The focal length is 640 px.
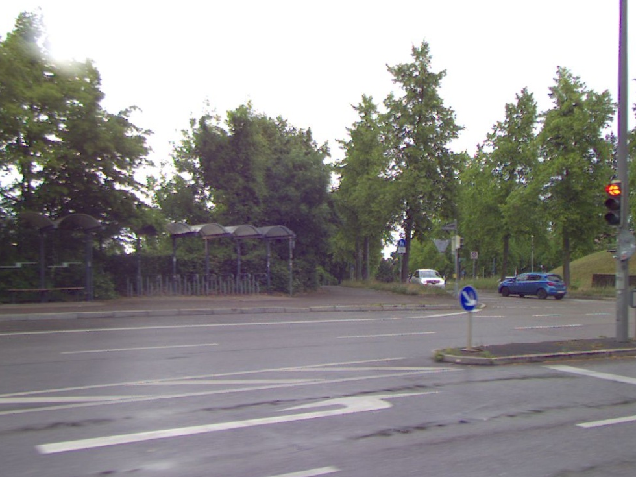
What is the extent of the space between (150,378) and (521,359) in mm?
5998

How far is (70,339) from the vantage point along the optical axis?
11498 millimetres

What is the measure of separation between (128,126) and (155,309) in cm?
593

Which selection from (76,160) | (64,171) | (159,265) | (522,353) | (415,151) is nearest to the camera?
(522,353)

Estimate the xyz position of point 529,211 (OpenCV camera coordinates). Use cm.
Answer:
(1294, -151, 4106)

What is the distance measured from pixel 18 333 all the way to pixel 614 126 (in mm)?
12492

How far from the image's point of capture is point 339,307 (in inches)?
827

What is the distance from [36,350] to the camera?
32.4ft

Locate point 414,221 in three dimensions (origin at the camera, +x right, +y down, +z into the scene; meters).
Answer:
(5.30, -0.87, 36.56)

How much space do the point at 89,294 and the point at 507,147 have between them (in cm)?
3586

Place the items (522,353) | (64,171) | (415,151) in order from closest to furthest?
(522,353), (64,171), (415,151)

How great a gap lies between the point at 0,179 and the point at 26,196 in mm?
1003

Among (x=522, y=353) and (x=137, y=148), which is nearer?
(x=522, y=353)

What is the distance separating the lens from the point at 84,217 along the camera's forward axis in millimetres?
22097

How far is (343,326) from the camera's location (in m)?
15.2

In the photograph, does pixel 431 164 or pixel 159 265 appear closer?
pixel 159 265

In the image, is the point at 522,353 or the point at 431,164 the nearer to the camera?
the point at 522,353

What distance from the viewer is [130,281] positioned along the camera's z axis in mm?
24260

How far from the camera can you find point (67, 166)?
2005 cm

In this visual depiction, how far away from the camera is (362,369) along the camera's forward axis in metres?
8.93

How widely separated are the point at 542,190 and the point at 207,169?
85.9 ft

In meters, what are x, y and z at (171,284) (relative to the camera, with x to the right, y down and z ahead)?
(-5.92, 1.78, 25.23)

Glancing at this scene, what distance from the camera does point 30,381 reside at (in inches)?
286
